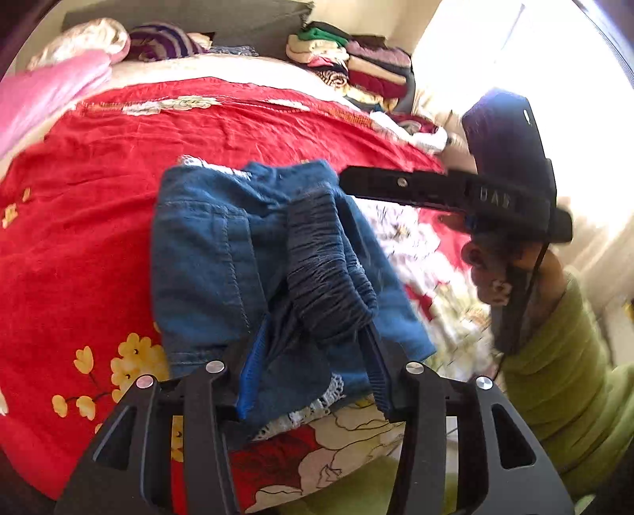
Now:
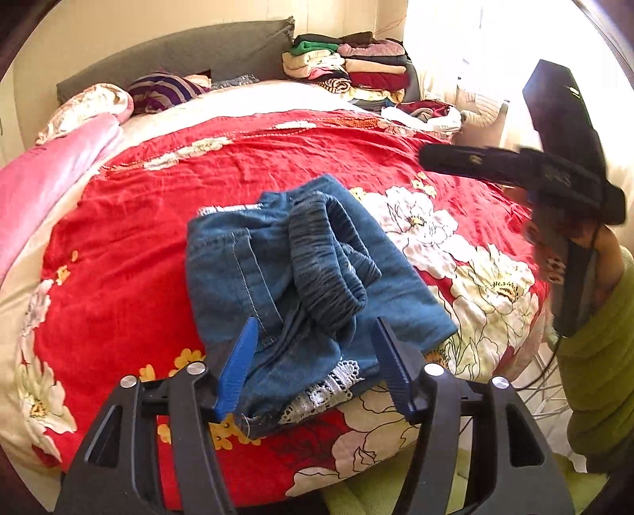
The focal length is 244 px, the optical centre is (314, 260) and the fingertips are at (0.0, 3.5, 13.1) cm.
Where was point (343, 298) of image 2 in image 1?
[349, 302]
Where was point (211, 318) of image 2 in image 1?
[178, 303]
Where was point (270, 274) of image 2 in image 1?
[263, 265]
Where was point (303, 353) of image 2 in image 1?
[289, 365]
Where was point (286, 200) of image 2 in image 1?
[276, 177]
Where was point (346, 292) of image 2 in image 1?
[353, 295]
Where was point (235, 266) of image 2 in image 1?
[224, 247]
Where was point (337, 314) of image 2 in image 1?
[340, 322]
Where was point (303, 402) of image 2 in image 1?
[281, 421]
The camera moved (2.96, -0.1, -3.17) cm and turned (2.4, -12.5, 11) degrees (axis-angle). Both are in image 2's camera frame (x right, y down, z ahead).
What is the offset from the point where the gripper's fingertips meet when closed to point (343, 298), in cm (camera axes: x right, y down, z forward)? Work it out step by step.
In image 1: (349, 302)
Lens distortion: small
With the camera's turn undone = (349, 302) rotated by (-2.4, 12.5, -11) degrees = (415, 302)
Disparity in x = 415 - 343 = 72 px
Pixels from centre = 415 - 314 = 101 px
Depth = (focal length * move right - pixels from centre * move ahead) / disparity = (244 * 2.96 - 101 * (-3.17)) / 72 = (722.24 - (-320.17)) / 72 = 1042.41 / 72 = 14.5 cm
Right of the camera = (x - centre x) * depth / focal length = (343 - 314) * 14.5 / 244 = 1.7 cm
Down from the camera = (y - centre y) * depth / focal length = (298 - 260) * 14.5 / 244 = 2.3 cm
Offset = (right, down, depth) - fingertips = (1.7, 2.3, 14.5) - (0.0, 3.5, 13.1) = (1.7, -1.2, 1.4) cm
Between the fingers? no
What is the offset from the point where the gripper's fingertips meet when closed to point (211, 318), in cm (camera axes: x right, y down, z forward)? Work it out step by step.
In image 1: (178, 303)
Lens distortion: too large to triangulate
Depth: about 15.7 cm
Right of the camera: about -7.2 cm
Down from the camera: about 4.0 cm
Offset = (right, down, depth) - fingertips = (-7.2, 4.0, 15.7) - (0.0, 3.5, 13.1) = (-7.2, 0.5, 2.6) cm
Between the fingers? no
